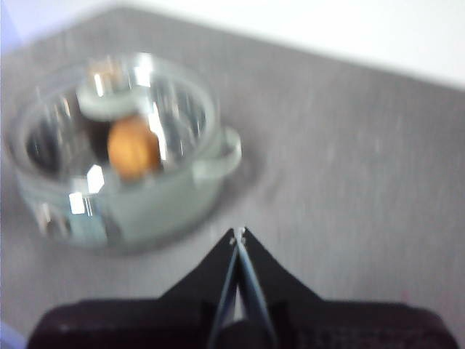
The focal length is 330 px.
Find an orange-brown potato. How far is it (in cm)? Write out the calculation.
Pixel: (133, 145)
Edges: (109, 158), (156, 136)
Apparent span = sqrt((156 - 109)^2 + (158 - 136)^2) = 52 px
Actual span: about 6.3 cm
Depth = focal length * actual span / apparent span = 330 * 6.3 / 52 = 40.0 cm
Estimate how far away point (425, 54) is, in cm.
66.8
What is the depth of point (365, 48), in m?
0.72
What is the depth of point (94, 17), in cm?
89.3
